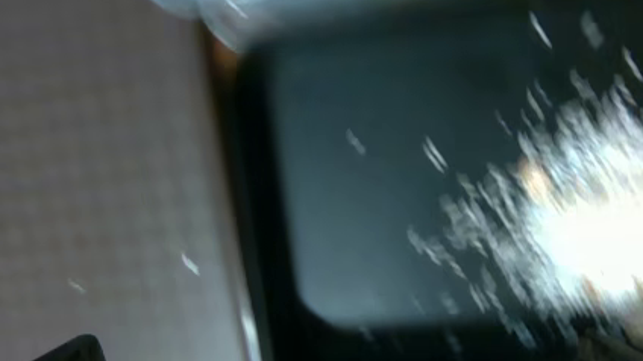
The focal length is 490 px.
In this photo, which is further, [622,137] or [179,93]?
[179,93]

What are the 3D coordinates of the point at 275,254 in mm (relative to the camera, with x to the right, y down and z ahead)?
(-26, 41, 273)

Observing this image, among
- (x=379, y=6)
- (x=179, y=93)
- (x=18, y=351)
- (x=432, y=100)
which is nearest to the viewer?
(x=379, y=6)

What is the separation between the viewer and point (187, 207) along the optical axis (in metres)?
0.285

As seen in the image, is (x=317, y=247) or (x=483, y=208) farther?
(x=317, y=247)

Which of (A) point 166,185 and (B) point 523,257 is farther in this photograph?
(A) point 166,185

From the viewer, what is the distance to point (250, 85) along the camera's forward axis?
26.4cm

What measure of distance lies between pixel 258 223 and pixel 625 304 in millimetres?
197

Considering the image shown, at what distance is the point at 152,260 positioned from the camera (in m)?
0.295

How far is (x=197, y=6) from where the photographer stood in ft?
0.838

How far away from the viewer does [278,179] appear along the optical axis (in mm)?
271

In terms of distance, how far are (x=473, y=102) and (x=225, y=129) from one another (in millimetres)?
132

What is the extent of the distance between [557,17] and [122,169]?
0.245 metres

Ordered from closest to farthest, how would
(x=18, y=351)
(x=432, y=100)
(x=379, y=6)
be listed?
(x=379, y=6) → (x=432, y=100) → (x=18, y=351)

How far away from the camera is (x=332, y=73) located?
25.8 cm

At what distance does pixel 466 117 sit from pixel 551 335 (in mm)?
127

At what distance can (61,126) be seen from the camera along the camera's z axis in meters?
0.290

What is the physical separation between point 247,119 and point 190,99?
0.115 feet

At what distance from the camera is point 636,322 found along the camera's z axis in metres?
0.249

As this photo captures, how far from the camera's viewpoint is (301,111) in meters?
0.264

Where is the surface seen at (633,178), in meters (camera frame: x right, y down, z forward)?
(0.152, -0.001, 0.237)

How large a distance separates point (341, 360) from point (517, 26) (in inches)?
7.84

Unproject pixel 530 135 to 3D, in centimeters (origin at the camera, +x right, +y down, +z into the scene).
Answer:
(10.4, -2.2, 24.5)
